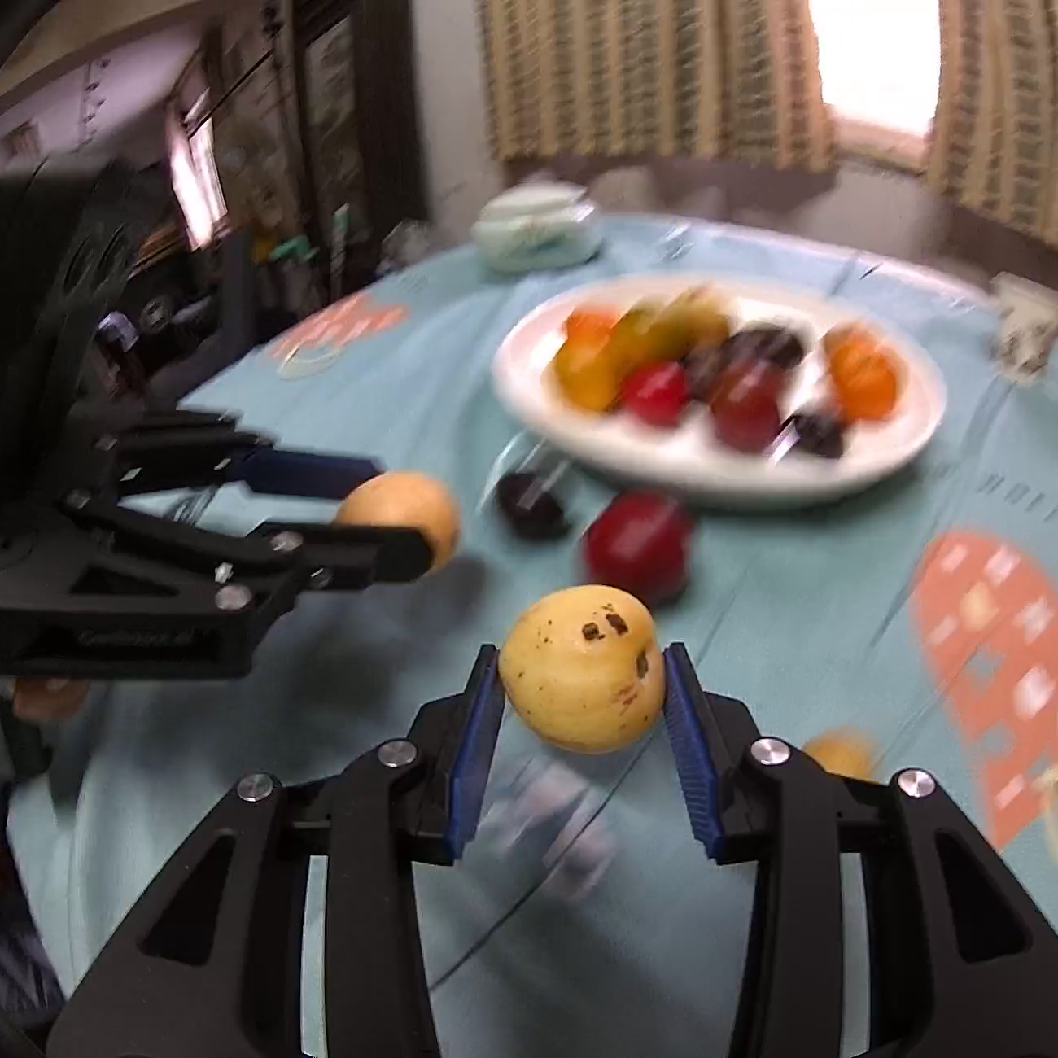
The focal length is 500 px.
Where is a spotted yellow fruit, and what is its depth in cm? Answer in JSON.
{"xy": [583, 680], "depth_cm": 9.8}
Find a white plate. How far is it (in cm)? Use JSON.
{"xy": [902, 452], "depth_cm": 17.8}
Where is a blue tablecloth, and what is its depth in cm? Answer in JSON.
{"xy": [797, 587], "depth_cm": 17.8}
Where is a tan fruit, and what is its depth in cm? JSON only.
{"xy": [414, 505], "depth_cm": 15.1}
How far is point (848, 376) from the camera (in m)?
0.230
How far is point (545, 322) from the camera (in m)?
0.309
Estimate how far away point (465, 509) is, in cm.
22.6
